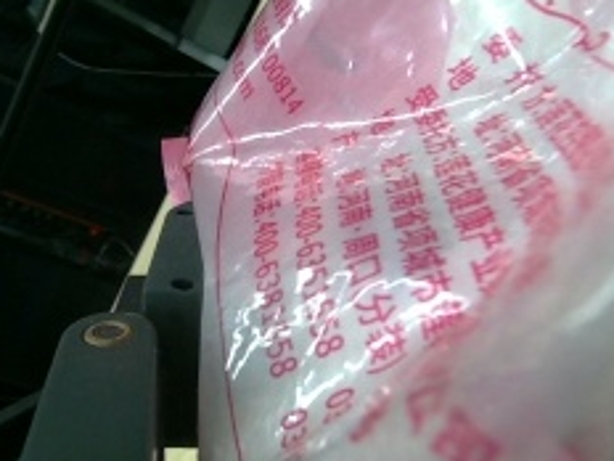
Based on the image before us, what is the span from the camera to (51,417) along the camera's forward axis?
5.7 centimetres

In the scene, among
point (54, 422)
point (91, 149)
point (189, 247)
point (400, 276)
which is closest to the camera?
point (54, 422)

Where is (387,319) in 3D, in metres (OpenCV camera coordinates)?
(0.010, 0.011, 0.074)

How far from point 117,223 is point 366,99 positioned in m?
1.875

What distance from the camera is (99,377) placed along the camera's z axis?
0.064 meters

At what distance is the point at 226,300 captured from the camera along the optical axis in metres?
0.087

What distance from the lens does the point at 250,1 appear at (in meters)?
1.659

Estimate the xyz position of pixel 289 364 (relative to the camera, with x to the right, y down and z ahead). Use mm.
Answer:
(-2, 18, 76)

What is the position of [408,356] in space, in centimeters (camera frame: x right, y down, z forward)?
(1.2, 1.5, 6.9)

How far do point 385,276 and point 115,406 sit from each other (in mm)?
38

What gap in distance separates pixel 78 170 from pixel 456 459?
1.844 meters

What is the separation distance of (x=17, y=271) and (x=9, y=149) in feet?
1.354

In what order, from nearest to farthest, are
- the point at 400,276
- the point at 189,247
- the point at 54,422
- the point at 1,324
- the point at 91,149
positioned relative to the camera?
the point at 54,422
the point at 400,276
the point at 189,247
the point at 1,324
the point at 91,149

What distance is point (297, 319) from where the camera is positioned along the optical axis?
7.9cm

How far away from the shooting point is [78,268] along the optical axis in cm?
145.6

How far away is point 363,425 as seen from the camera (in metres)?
0.067

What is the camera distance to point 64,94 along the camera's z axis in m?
1.636

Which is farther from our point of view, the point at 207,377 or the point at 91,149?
the point at 91,149

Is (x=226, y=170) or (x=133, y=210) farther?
(x=133, y=210)

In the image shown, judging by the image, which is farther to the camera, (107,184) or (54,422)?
(107,184)

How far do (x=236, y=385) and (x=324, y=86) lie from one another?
0.176 ft

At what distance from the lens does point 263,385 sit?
0.252 ft
